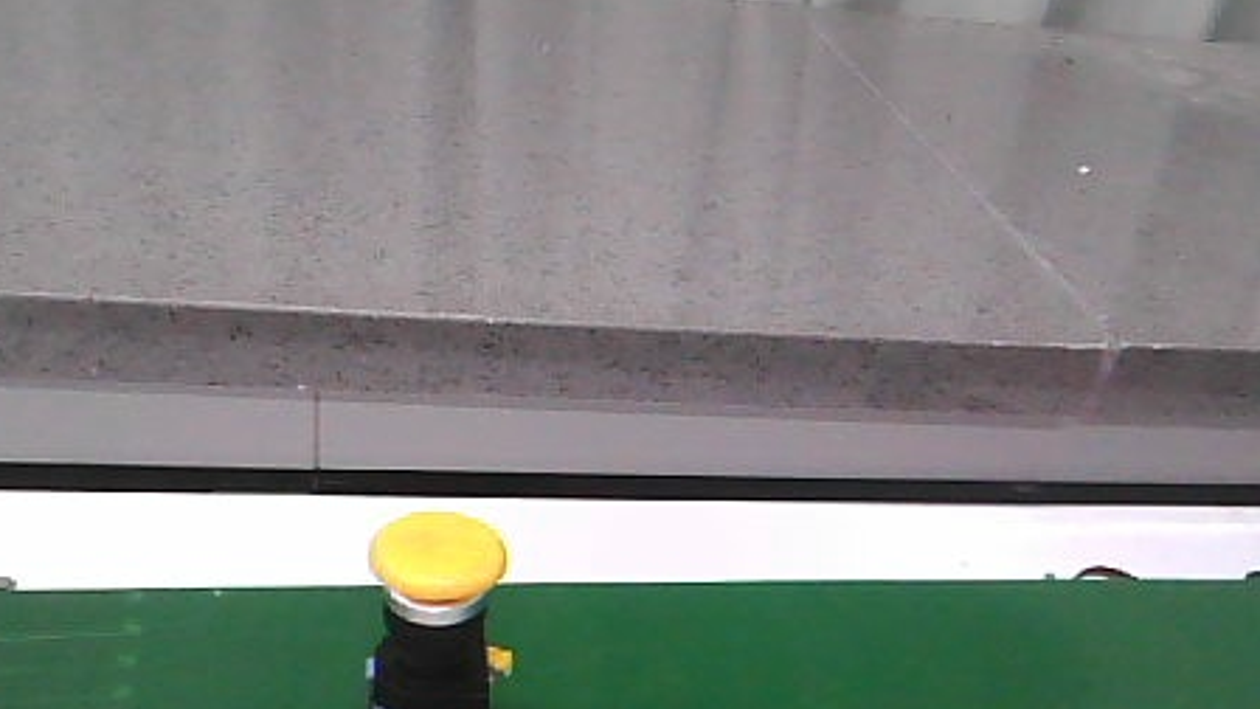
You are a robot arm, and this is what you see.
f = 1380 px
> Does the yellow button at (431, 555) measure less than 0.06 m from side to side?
yes
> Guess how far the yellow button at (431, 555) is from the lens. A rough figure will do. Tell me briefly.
Maybe 0.38 m.
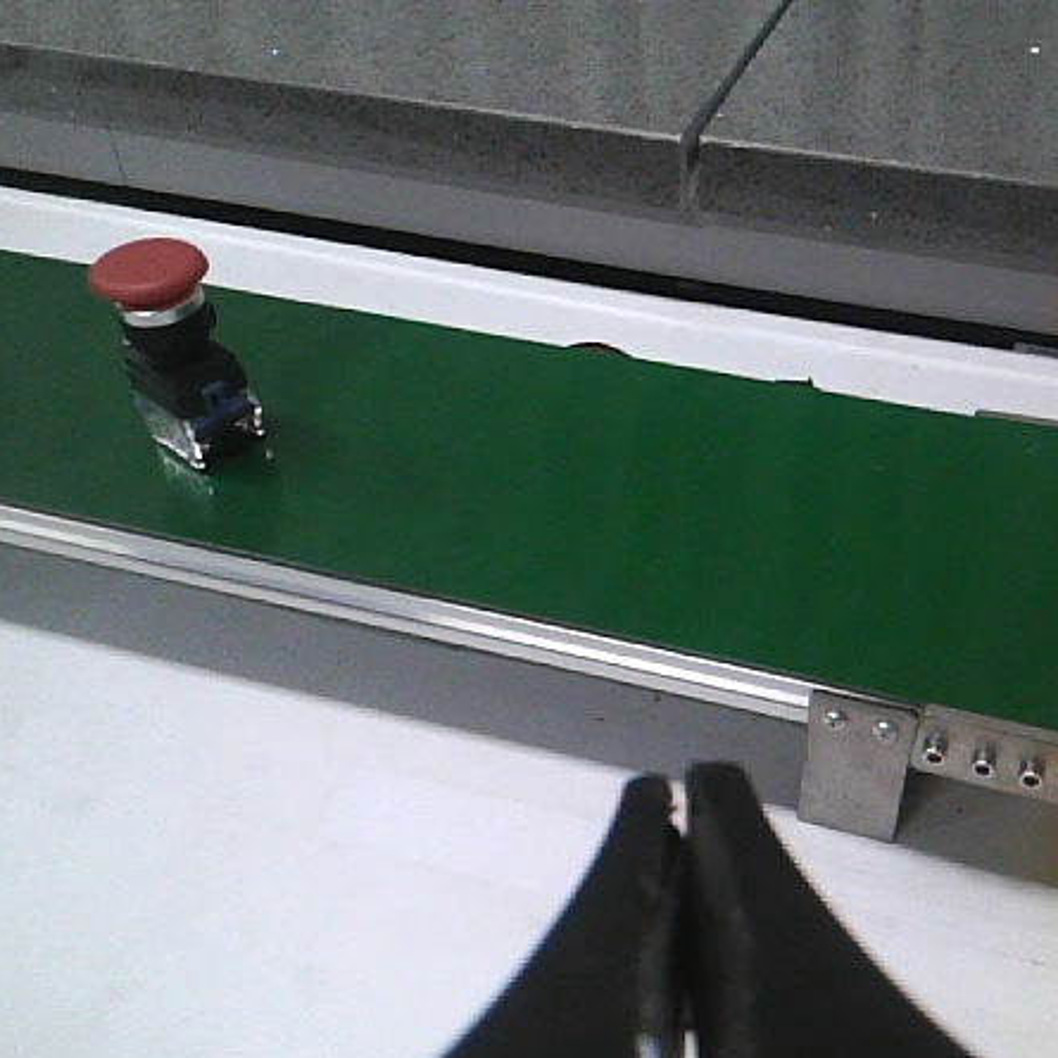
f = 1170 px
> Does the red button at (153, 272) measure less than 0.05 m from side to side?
yes
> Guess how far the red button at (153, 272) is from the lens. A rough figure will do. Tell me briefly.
Maybe 0.40 m.
